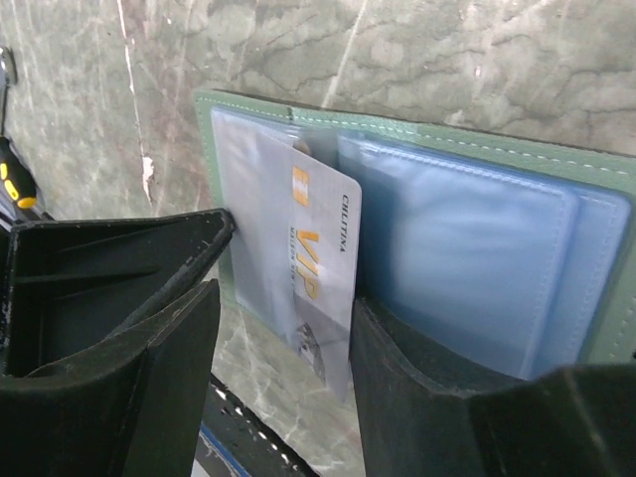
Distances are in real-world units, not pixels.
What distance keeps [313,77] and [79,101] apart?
0.211 meters

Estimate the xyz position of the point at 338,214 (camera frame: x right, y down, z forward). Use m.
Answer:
(0.006, -0.007, 0.129)

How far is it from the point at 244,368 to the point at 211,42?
16.8cm

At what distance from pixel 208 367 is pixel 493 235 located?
0.089 meters

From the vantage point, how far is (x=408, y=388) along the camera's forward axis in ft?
0.222

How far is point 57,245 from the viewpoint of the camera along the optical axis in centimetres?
16.4

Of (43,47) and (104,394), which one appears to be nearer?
(104,394)

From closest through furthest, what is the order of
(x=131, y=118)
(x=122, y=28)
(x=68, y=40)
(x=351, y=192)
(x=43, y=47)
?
(x=351, y=192), (x=122, y=28), (x=131, y=118), (x=68, y=40), (x=43, y=47)

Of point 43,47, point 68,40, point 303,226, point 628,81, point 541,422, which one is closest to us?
point 541,422

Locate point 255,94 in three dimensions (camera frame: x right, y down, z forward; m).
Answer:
(-0.023, -0.052, 0.156)

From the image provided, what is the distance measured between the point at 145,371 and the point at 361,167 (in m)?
0.082

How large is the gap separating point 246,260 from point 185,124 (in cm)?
6.9

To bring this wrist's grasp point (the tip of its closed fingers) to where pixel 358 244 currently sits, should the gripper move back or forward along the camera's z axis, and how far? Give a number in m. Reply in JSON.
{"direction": "back", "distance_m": 0.022}

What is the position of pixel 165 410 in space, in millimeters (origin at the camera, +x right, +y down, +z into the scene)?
(-32, 36, 89)

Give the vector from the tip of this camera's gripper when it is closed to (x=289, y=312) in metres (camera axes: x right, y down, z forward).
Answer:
(0.001, 0.011, 0.023)

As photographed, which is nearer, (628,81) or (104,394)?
(104,394)

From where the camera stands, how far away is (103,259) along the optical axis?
6.55 inches

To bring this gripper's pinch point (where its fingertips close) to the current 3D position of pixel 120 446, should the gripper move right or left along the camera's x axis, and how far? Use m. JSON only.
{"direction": "left", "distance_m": 0.019}

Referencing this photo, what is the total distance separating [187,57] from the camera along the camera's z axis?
176 millimetres

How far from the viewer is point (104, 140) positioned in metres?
0.267

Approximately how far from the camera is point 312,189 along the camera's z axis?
0.135 metres

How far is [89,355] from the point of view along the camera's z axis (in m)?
0.081

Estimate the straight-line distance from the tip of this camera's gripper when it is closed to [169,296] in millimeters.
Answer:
42

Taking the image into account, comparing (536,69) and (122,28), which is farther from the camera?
(122,28)

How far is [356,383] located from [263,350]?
0.102 meters

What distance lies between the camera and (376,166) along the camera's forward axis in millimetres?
126

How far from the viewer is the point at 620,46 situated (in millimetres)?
83
